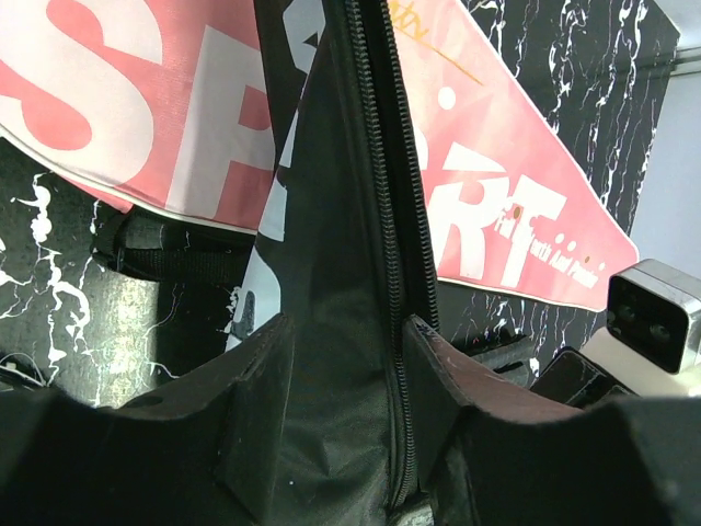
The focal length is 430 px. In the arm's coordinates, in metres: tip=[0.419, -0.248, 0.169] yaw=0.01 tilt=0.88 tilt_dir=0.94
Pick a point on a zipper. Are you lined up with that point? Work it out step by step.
Zipper: at (410, 274)
Going straight down, the gripper lands at: (269, 286)
Gap right in the image ≈ 0.018 m
Gap up in the image ≈ 0.017 m
Image right, in the arm's axes = (cos(yaw), sin(yaw)) = (cos(0.01), sin(0.01)) = (1.000, 0.010)
Image up, in the arm's axes = (-sin(yaw), cos(yaw)) = (-0.010, 1.000)
Move = gap right × image right + gap up × image up = 0.018 × (1.000, 0.010) + 0.017 × (-0.010, 1.000) = (0.018, 0.017) m
Goal = tip + move = (0.419, -0.248) + (0.018, 0.017) = (0.437, -0.231) m
Distance to move = √(0.018² + 0.017²) = 0.025 m
Lined up (within 0.02 m)? 0.025 ≥ 0.02, so no
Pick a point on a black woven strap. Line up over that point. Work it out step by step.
Black woven strap: at (142, 263)
Going straight down, the gripper lands at: (269, 286)
Gap right in the image ≈ -0.038 m
Gap up in the image ≈ -0.001 m
Image right, in the arm's axes = (cos(yaw), sin(yaw)) = (cos(0.01), sin(0.01)) = (1.000, 0.010)
Image up, in the arm's axes = (-sin(yaw), cos(yaw)) = (-0.010, 1.000)
Move = gap right × image right + gap up × image up = -0.038 × (1.000, 0.010) + (-0.001) × (-0.010, 1.000) = (-0.038, -0.001) m
Goal = tip + move = (0.419, -0.248) + (-0.038, -0.001) = (0.381, -0.249) m
Distance to move = √((-0.038)² + (-0.001)²) = 0.038 m
Lined up before moving (within 0.02 m)? 0.038 ≥ 0.02, so no
